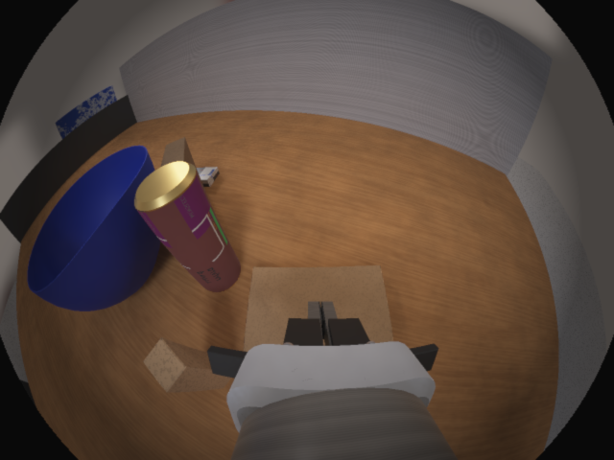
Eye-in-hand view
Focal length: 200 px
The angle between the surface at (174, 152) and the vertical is 90°.
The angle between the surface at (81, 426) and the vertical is 90°.
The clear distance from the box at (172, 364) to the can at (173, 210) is 6.7 centimeters.
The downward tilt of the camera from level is 51°.
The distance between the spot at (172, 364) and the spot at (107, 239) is 11.3 centimeters.
